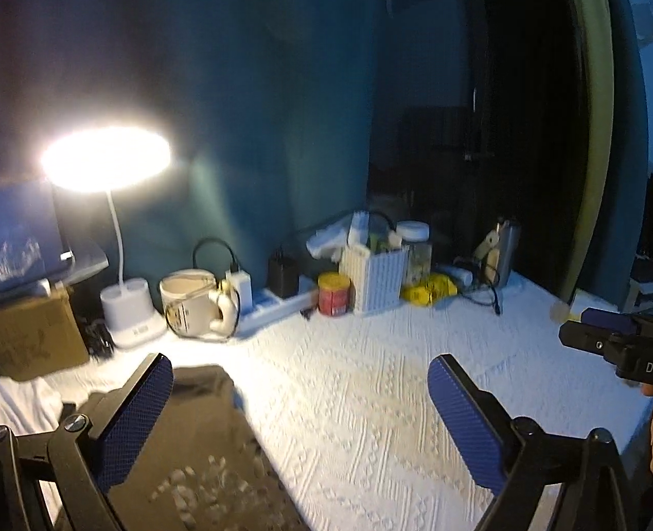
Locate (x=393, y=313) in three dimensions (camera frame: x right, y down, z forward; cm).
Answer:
(12.5, 8.8, 57.6)

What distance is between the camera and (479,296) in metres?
0.62

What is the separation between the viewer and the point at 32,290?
0.941ft

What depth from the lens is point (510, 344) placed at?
1.564 feet

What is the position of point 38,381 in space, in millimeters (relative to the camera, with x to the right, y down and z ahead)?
(-361, 148, 256)

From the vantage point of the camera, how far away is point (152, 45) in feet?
0.98

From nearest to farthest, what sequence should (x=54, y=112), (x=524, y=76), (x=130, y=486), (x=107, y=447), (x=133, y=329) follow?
(x=107, y=447) < (x=130, y=486) < (x=54, y=112) < (x=133, y=329) < (x=524, y=76)

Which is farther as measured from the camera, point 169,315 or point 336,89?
point 169,315

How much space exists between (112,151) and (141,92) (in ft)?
0.36

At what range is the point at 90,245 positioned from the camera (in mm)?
377

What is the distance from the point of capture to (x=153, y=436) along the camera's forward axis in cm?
27.3

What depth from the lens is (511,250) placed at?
61.7 centimetres

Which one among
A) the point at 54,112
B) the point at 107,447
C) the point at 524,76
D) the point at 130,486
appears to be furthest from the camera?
the point at 524,76

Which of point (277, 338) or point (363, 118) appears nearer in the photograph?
point (363, 118)

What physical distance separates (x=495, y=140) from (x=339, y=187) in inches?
20.73

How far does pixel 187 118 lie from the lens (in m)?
0.37

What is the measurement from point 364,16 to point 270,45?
0.466 feet

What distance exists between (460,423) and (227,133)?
433mm

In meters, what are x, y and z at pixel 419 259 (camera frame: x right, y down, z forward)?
(0.177, -0.012, 0.586)

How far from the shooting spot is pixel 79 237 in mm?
366

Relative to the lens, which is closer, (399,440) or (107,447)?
(107,447)

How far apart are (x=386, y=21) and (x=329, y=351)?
26.47 inches

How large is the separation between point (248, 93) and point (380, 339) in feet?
1.39
